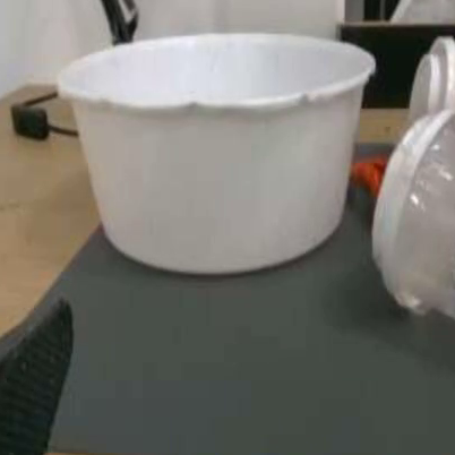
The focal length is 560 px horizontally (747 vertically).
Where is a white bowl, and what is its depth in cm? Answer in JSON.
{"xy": [219, 135], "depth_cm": 31.3}
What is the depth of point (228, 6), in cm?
74.8
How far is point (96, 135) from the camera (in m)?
0.342
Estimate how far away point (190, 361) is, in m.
0.289
